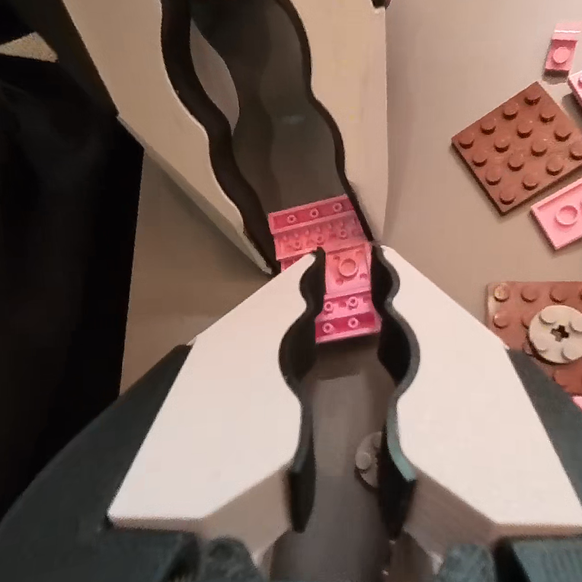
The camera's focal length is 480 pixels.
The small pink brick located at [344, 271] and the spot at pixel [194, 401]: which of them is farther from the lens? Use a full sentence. Of the small pink brick located at [344, 271] and the spot at pixel [194, 401], the one sitting further away is the small pink brick located at [344, 271].
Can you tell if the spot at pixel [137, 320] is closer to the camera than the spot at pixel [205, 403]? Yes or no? No.
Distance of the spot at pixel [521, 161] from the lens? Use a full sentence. The camera sees the spot at pixel [521, 161] at a depth of 0.142 metres.
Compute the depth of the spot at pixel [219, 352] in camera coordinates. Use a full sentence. The photo places the spot at pixel [219, 352] at a depth of 0.095 metres.
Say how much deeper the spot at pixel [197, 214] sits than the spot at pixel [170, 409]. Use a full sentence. The depth offset of the spot at pixel [197, 214] relative to the spot at pixel [170, 409] is 0.105 metres.
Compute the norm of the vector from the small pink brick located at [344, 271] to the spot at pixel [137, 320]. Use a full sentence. Taking depth into account, the small pink brick located at [344, 271] and the spot at pixel [137, 320] are 0.083 metres apart.
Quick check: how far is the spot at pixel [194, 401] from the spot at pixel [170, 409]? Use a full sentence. A string stretched from the spot at pixel [194, 401] to the spot at pixel [170, 409] would measure 0.004 metres.
